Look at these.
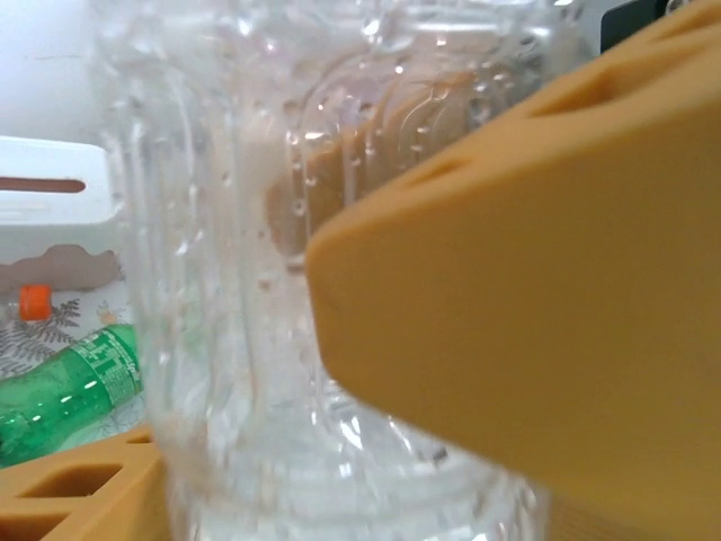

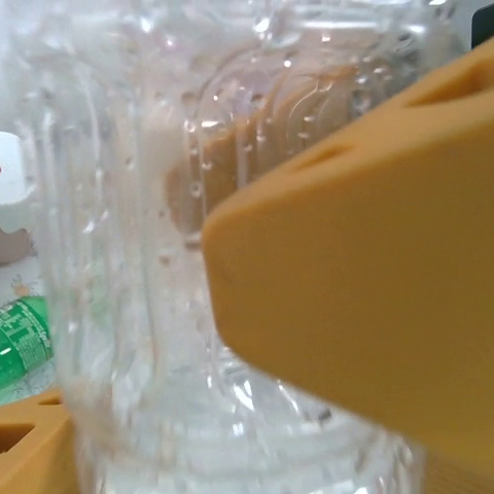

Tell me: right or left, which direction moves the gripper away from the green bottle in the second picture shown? right
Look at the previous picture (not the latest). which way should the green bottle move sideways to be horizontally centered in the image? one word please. right
